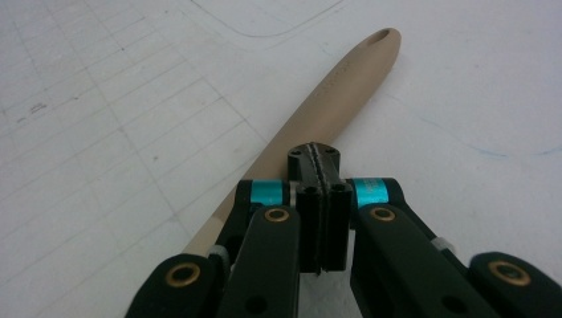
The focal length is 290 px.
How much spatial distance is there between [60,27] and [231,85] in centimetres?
14.1

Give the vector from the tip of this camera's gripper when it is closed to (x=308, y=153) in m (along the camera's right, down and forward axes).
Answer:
(0.000, -0.008, -0.021)

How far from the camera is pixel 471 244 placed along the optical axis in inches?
3.83

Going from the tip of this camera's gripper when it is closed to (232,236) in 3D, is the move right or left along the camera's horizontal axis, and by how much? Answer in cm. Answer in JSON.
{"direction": "left", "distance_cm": 2.1}

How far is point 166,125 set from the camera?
0.138 m

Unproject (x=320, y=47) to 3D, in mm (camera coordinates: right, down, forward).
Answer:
(21, -60, 155)

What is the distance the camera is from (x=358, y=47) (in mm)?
130

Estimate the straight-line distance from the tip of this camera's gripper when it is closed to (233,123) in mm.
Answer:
44

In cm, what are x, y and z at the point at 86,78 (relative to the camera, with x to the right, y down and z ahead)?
(-11.0, -4.5, 16.2)

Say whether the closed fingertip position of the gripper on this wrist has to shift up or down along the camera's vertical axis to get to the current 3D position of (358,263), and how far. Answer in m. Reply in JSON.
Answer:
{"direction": "down", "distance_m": 0.019}

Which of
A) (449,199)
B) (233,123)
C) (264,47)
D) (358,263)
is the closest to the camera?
(358,263)

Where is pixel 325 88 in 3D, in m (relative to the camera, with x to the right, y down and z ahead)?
(0.017, -0.027, 0.112)

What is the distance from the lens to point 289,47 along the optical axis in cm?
15.8

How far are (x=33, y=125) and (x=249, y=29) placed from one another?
126 millimetres

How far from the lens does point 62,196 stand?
124mm

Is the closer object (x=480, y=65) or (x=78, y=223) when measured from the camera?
(x=78, y=223)

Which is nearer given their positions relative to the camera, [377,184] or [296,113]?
[377,184]

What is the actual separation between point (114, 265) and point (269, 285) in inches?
3.32

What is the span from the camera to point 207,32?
0.172 meters

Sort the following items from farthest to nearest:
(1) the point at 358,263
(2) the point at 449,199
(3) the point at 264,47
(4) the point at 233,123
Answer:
(3) the point at 264,47, (4) the point at 233,123, (2) the point at 449,199, (1) the point at 358,263

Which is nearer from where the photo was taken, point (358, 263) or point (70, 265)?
point (358, 263)

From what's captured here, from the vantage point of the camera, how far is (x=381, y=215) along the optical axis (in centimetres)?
6.9

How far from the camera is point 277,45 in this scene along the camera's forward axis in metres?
0.160

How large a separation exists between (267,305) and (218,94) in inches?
4.64

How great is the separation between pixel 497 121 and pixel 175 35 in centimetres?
17.5

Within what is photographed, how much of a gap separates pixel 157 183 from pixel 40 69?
0.398 ft

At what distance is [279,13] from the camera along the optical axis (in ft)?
0.573
